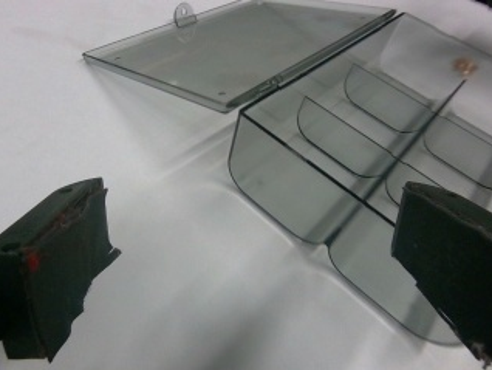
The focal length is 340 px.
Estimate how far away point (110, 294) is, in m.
0.129
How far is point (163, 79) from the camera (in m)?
0.215
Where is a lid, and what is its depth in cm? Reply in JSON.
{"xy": [218, 58], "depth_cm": 24.0}
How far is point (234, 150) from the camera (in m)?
0.154
